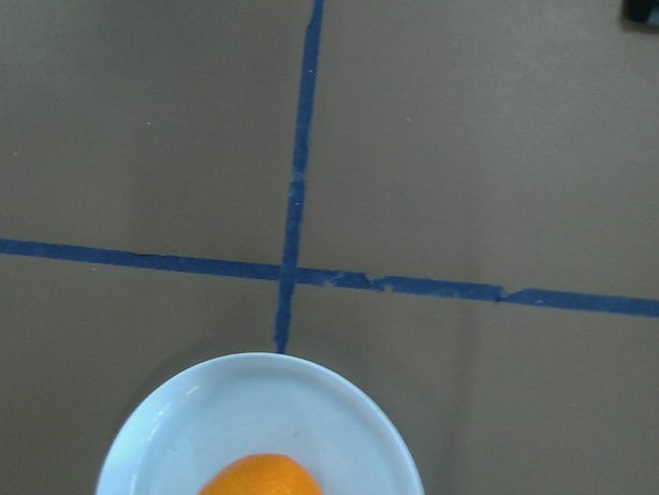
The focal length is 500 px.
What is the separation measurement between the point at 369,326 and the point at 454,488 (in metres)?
0.103

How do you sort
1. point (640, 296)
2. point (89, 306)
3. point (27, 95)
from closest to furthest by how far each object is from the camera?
point (640, 296) < point (89, 306) < point (27, 95)

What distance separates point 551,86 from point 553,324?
14.4cm

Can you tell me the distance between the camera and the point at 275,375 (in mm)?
292

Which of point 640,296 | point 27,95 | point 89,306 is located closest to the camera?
point 640,296

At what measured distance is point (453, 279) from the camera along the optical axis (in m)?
0.297

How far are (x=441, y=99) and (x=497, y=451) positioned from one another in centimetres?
21.2

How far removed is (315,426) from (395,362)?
61mm

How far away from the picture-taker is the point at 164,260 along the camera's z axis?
1.045 feet

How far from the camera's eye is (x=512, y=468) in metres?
0.281

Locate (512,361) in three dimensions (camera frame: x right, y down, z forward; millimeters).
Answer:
(106, 66, 288)

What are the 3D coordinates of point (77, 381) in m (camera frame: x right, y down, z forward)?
(-0.160, 0.086, 0.315)

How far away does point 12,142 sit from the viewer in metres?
0.339

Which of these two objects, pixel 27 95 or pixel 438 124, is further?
pixel 27 95

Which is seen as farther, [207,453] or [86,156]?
[86,156]

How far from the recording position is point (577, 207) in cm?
29.3

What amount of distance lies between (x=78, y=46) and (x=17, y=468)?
282mm

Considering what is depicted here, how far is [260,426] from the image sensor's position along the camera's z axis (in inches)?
11.64

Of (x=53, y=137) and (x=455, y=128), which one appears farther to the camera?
(x=53, y=137)

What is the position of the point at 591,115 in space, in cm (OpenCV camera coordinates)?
(15.7, -7.9, 29.8)

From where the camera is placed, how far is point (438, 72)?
31.2cm

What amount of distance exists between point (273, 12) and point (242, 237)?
15.2 cm

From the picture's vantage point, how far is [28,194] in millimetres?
333
